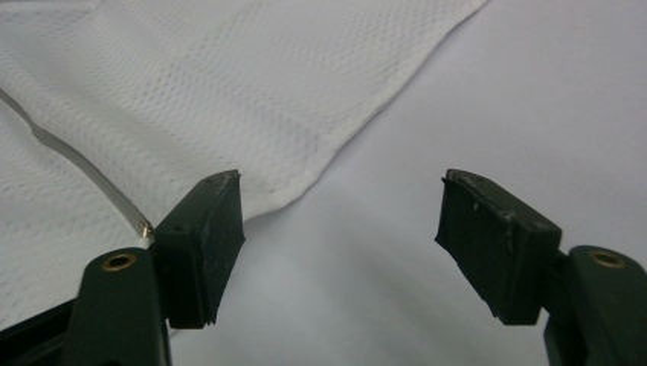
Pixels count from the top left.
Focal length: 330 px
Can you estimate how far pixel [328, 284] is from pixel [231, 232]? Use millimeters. 69
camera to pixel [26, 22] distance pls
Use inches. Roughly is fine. 12
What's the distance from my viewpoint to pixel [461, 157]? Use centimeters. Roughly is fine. 17
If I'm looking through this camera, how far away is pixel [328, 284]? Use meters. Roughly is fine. 0.15
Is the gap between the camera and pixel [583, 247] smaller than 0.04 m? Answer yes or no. No
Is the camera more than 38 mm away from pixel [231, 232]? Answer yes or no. Yes
